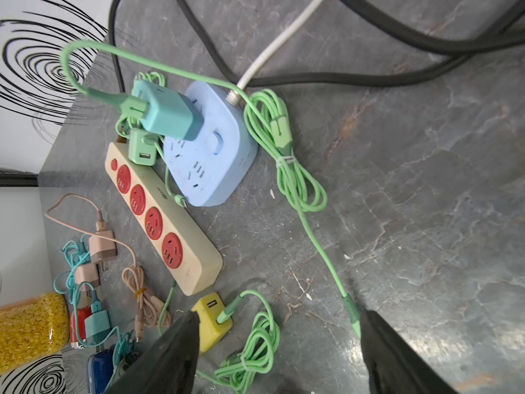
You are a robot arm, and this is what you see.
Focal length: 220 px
Query: Where's the beige power strip seen at (193, 260) relative to the claw, left or right? Answer in a sentence.
Result: The side of the gripper that the beige power strip seen at (193, 260) is on is the left.
Query: How far should you strafe to line up with the yellow charger seen at (208, 307)? I need it in centimeters. Answer in a sentence.
Result: The off-center distance of the yellow charger seen at (208, 307) from the gripper centerline is 7.5cm to the left.
Query: Q: fingertip offset to the teal adapter seen at (171, 118) in gripper frame? I need it in centimeters. Answer in a sentence.
Result: To land the fingertips on the teal adapter seen at (171, 118), translate the gripper 9.1cm to the left, 6.0cm up and 12.8cm forward.
Query: How far does the hand need to go straight ahead to be even with the beige power strip seen at (193, 260)? I need it in centimeters. Answer in a sentence.
Result: In the gripper's forward direction, the gap from the tips to the beige power strip seen at (193, 260) measures 11.2cm.
